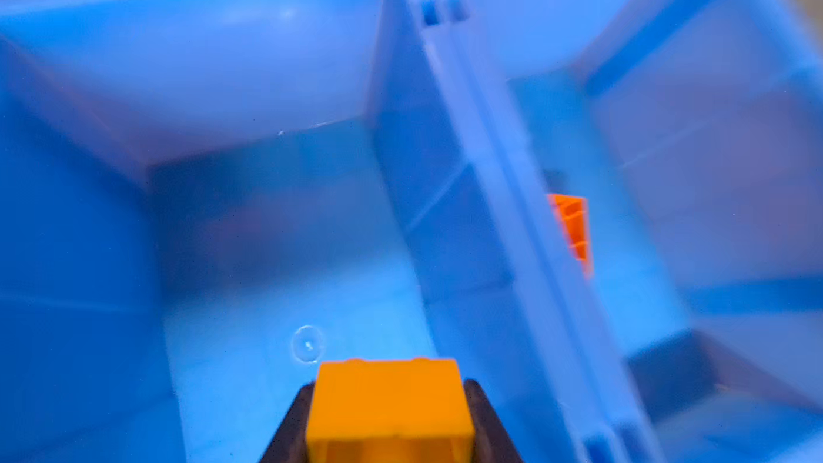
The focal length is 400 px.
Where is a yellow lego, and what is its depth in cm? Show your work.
Location: (390, 432)
Opposite edges: (307, 446), (471, 446)
Apparent span = 471 − 307 = 164 px
Actual span ≈ 3.0 cm
Depth = focal length × actual span / apparent span = 400 × 3.0 / 164 = 7.3 cm
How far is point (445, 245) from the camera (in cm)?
16.4
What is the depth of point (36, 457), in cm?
10.1
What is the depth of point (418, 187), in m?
0.18
